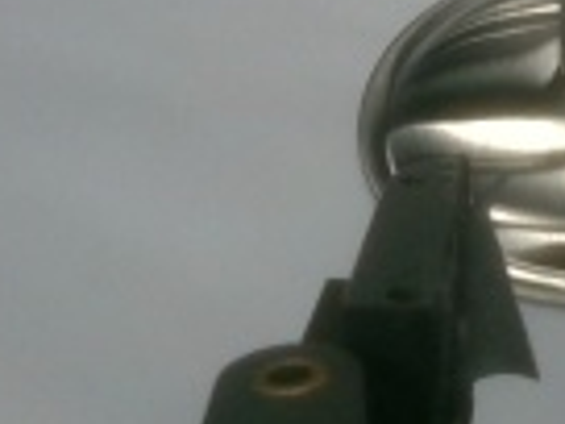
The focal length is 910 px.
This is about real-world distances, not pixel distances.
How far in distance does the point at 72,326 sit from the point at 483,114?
136 millimetres

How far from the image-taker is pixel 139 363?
265 mm

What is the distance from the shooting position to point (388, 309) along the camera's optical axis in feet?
0.248

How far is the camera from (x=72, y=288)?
286 mm

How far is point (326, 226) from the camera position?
10.93 inches

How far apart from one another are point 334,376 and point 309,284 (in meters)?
0.195

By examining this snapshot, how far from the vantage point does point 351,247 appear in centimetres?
27.1

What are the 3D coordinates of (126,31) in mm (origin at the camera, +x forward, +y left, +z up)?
(353, 55, 67)

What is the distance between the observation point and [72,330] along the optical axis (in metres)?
0.277

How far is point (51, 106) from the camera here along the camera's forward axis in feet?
1.102

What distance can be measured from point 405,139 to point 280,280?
0.059m

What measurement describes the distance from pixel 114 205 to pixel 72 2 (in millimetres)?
107

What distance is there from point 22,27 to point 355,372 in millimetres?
322

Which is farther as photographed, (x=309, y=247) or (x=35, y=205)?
(x=35, y=205)

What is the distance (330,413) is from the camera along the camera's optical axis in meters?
0.068

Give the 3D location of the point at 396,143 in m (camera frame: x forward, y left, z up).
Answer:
(0.285, -0.036, 0.022)

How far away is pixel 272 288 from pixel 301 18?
0.383 feet

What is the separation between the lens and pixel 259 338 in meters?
0.260

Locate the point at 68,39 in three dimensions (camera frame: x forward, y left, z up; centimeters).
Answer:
(35.7, 7.6, 6.4)
